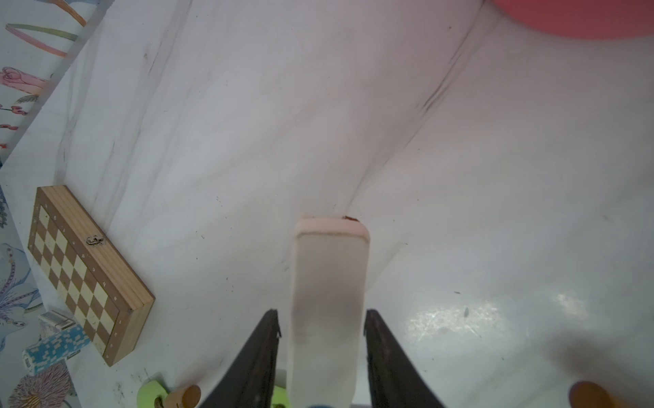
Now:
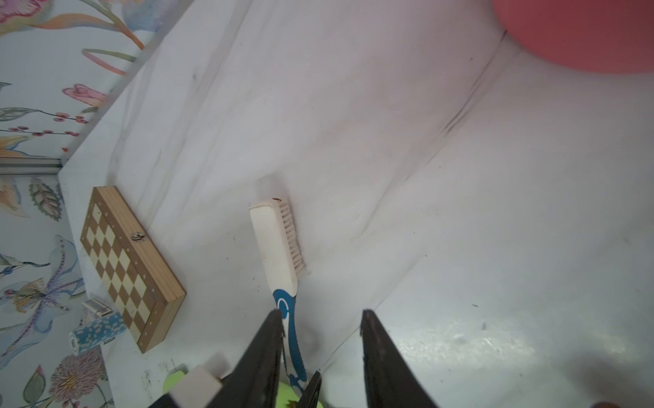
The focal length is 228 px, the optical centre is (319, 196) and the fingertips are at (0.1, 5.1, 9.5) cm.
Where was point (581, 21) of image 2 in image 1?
out of view
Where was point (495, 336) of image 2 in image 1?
[478, 323]
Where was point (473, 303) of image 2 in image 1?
[456, 290]
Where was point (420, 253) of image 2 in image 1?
[401, 241]
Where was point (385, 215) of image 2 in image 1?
[363, 203]
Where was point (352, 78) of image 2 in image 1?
[321, 54]
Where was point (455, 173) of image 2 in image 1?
[434, 155]
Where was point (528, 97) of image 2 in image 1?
[510, 69]
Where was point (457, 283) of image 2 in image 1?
[439, 270]
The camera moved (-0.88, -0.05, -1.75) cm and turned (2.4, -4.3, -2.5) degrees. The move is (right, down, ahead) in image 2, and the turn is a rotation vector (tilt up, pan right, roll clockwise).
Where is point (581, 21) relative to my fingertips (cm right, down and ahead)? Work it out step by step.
Match in image 1: out of view, so can't triangulate
Depth by eye ≈ 13.0 cm
Right of the camera ≈ 15.0 cm
Down from the camera ≈ -9.3 cm
Offset = (right, down, depth) − fingertips = (15.0, -9.3, 13.0) − (0.1, 5.1, 9.5) = (14.9, -14.4, 3.5) cm
Between the fingers? no
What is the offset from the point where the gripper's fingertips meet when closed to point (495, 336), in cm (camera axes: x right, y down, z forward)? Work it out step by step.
Match in image 1: (478, 323)
Lens distortion: small
Corrected for the turn = (478, 323) rotated by (-2.4, 4.3, 2.5) degrees = (503, 352)
Disparity in y = 352 − 336 = 16 px
Pixels from centre = 352 − 196 = 156 px
Depth = (focal length × move down − pixels from centre × move ahead) / disparity = (228 × (-0.05) − 156 × (-1.75)) / 16 = (-11.4 − (-273)) / 16 = 261.6 / 16 = 16.4 cm
Right of the camera ≈ 12.7 cm
Down from the camera ≈ 9.5 cm
Offset = (right, down, depth) − fingertips = (12.7, 9.5, 16.4) − (0.1, 5.1, 9.5) = (12.6, 4.4, 6.9) cm
Between the fingers? no
